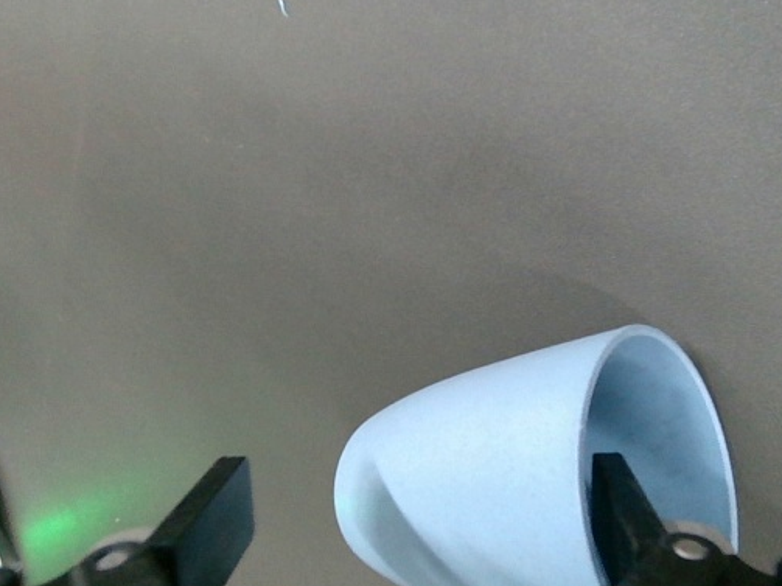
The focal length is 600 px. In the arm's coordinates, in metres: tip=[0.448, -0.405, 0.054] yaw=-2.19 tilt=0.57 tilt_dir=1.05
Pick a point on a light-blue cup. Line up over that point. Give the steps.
Light-blue cup: pixel (504, 510)
Where the gripper would land: (424, 495)
Gap right in the image ≈ 0.031 m
Gap up in the image ≈ 0.010 m (measured in the arm's xy plane; from this camera angle, the point appears below the landing spot)
Image right, in the arm's axes = (cos(yaw), sin(yaw)) = (cos(-2.19), sin(-2.19)) = (-0.580, -0.814)
Image up, in the arm's axes = (-sin(yaw), cos(yaw)) = (0.814, -0.580)
Move = gap right × image right + gap up × image up = 0.031 × (-0.580, -0.814) + 0.010 × (0.814, -0.580) = (-0.010, -0.031) m
Target = tip + move = (0.448, -0.405) + (-0.010, -0.031) = (0.438, -0.436) m
Distance to move = √((-0.010)² + (-0.031)²) = 0.033 m
Lined up before the move (within 0.02 m)? 0.033 ≥ 0.02, so no
